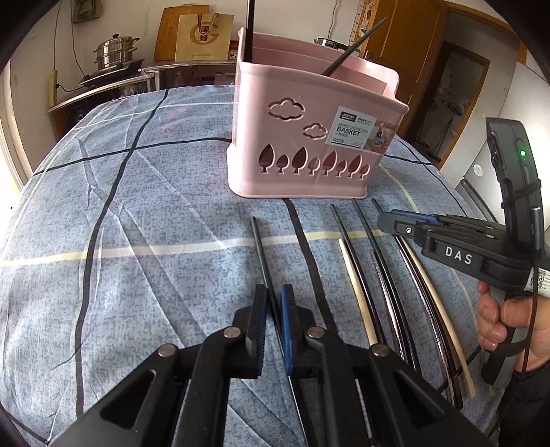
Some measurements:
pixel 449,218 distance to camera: 0.15 m
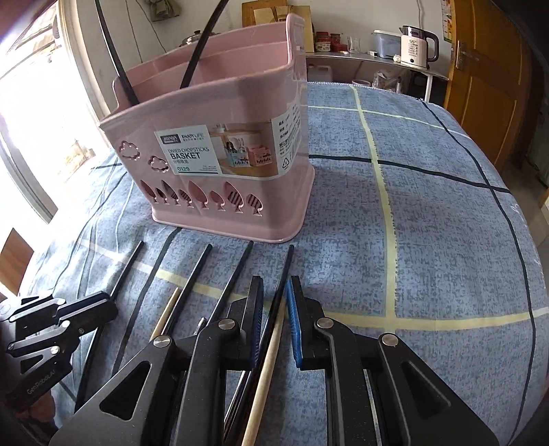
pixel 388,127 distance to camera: 0.23 m
